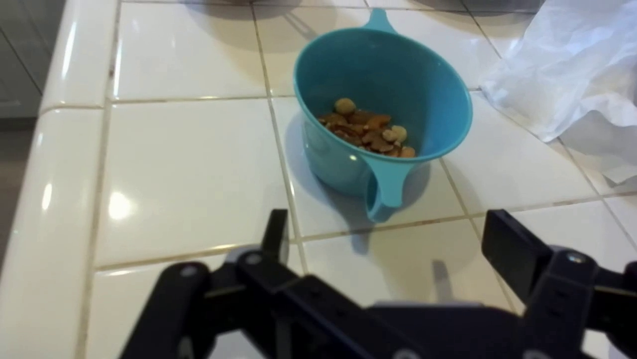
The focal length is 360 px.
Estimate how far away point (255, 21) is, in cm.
30.5
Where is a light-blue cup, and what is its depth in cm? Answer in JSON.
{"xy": [364, 64], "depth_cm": 22.9}
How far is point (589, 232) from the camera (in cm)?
24.0
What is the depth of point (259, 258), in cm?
11.5
